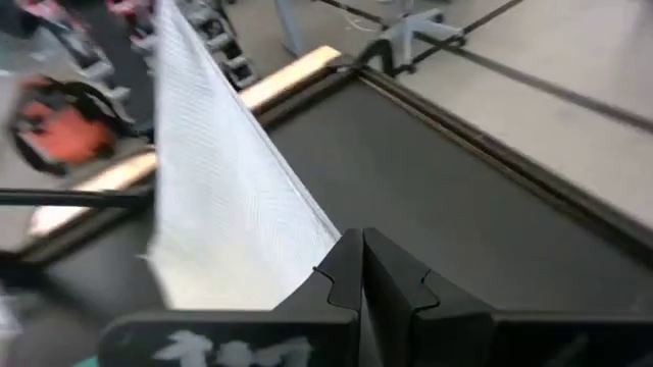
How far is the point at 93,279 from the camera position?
52.4cm

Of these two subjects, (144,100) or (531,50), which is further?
(531,50)

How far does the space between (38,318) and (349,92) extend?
2.118 ft

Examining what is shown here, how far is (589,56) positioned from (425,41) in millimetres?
922

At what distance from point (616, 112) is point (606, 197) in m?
0.495

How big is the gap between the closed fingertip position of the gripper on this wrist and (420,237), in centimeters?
32.6

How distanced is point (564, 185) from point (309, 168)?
13.83 inches

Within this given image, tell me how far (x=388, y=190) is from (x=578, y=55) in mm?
1902

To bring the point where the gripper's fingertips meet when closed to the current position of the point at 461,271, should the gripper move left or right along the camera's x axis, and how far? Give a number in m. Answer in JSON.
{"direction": "right", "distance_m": 0.141}

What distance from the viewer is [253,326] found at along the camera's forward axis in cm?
3.4

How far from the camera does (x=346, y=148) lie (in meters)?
0.557

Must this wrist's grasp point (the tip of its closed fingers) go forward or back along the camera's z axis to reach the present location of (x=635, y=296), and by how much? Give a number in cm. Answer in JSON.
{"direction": "forward", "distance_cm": 20.1}

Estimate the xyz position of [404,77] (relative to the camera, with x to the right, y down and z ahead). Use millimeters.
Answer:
(473, -659, 2025)

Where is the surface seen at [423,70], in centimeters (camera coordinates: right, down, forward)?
(59.0, -70.0, 201.4)

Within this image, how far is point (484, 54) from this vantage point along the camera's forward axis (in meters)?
1.962

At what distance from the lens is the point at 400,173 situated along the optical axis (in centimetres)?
48.9

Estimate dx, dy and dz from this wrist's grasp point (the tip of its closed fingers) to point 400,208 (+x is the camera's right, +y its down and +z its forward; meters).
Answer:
(0.089, 0.013, 0.341)

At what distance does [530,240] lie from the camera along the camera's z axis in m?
0.372

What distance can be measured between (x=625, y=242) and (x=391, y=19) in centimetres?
245.6

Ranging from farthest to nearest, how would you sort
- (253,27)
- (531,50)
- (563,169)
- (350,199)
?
1. (253,27)
2. (531,50)
3. (563,169)
4. (350,199)

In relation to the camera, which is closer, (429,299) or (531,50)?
(429,299)

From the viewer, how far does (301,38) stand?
2.553 m

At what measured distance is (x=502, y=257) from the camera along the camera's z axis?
14.54 inches

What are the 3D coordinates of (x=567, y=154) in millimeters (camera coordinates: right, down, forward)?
(1006, -129, 1369)

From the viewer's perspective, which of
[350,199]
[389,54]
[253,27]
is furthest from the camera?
[253,27]

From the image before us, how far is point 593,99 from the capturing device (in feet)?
4.980

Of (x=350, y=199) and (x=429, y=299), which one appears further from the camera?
(x=350, y=199)
